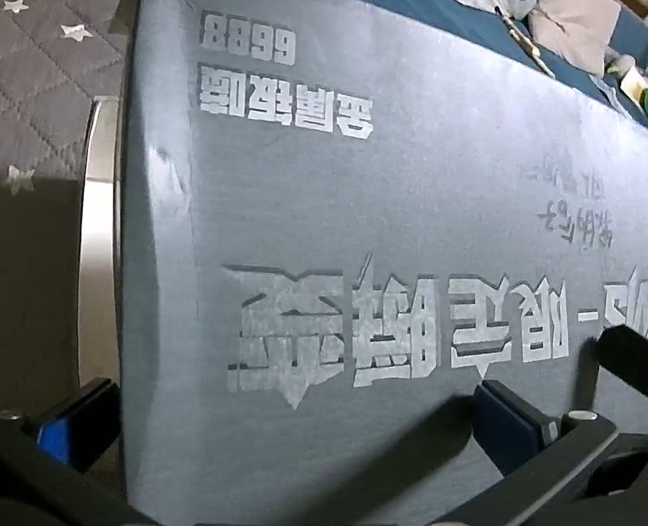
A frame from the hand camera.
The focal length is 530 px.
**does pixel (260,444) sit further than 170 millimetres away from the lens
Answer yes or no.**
no

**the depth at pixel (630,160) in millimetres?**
181 millimetres

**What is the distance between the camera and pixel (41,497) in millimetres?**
63 millimetres

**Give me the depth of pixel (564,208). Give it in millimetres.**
157 millimetres

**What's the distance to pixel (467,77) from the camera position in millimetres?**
136 millimetres

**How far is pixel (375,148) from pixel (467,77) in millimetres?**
40 millimetres

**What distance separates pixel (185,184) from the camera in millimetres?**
98 millimetres

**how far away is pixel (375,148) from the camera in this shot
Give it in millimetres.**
120 millimetres

